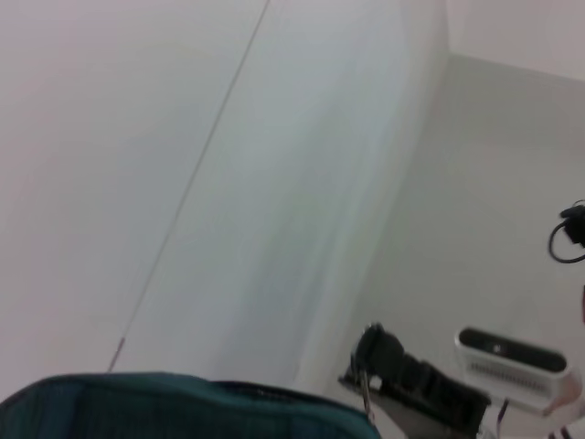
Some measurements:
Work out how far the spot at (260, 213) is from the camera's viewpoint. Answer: 87.9 centimeters
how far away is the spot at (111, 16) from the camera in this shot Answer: 49.1 centimeters
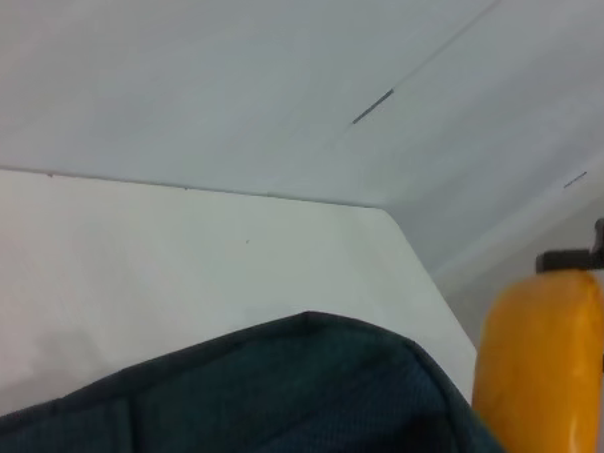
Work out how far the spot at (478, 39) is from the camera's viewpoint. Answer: 62.1 centimeters
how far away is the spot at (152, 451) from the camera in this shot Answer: 34.8 centimeters
